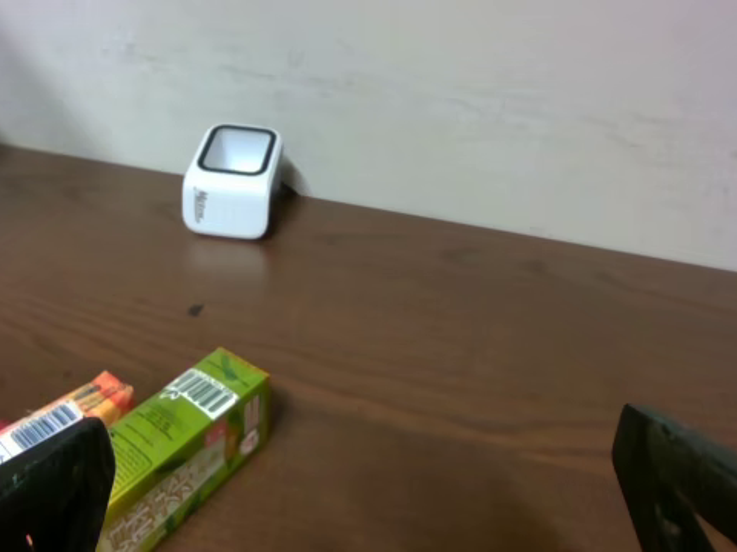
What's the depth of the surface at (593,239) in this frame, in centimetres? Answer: About 58.2 cm.
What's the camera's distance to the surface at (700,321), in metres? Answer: I'd say 0.478 m.
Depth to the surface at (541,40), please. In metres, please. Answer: Looks like 0.486 m.
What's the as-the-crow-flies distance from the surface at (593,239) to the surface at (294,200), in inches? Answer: I get 14.0 in.
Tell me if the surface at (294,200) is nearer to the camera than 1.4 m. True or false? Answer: True.
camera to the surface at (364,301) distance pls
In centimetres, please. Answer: Somewhere near 43.7 cm.
